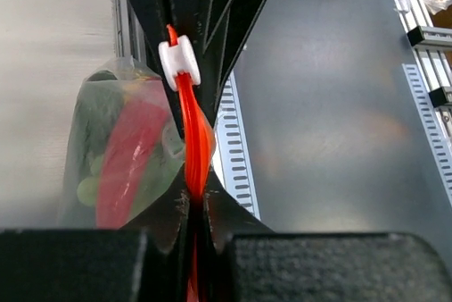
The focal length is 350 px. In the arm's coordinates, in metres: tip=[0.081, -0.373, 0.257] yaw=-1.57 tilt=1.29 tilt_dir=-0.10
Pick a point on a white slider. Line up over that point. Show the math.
White slider: at (179, 62)
Spot straight below the gripper: (123, 225)
Offset right in the image ≈ -0.019 m, ignoring height (the point only appears right of the landing spot because of the viewpoint)
Offset up in the image ≈ 0.021 m
Image right, in the arm's axes = (cos(yaw), sin(yaw)) = (cos(-1.57), sin(-1.57)) = (0.001, -1.000)
Image up, in the arm's axes = (-sin(yaw), cos(yaw)) = (1.000, 0.001)
Move = offset right × image right + offset up × image up = -0.019 × (0.001, -1.000) + 0.021 × (1.000, 0.001) = (0.021, 0.019) m
Goal = tip + move = (0.081, -0.373) + (0.021, 0.019) = (0.102, -0.354) m
Distance to move = √(0.021² + 0.019²) = 0.028 m
Already lined up (within 0.02 m)? 0.028 ≥ 0.02, so no
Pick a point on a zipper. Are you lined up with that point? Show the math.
Zipper: at (195, 135)
Spot straight below the gripper: (123, 225)
Offset right in the image ≈ -0.012 m, ignoring height (the point only appears right of the landing spot because of the viewpoint)
Offset up in the image ≈ -0.002 m
Image right, in the arm's axes = (cos(yaw), sin(yaw)) = (cos(-1.57), sin(-1.57)) = (0.001, -1.000)
Image up, in the arm's axes = (-sin(yaw), cos(yaw)) = (1.000, 0.001)
Move = offset right × image right + offset up × image up = -0.012 × (0.001, -1.000) + (-0.002) × (1.000, 0.001) = (-0.002, 0.012) m
Goal = tip + move = (0.081, -0.373) + (-0.002, 0.012) = (0.079, -0.361) m
Distance to move = √((-0.002)² + 0.012²) = 0.012 m
Lined up (within 0.02 m)? 0.012 < 0.02, so yes
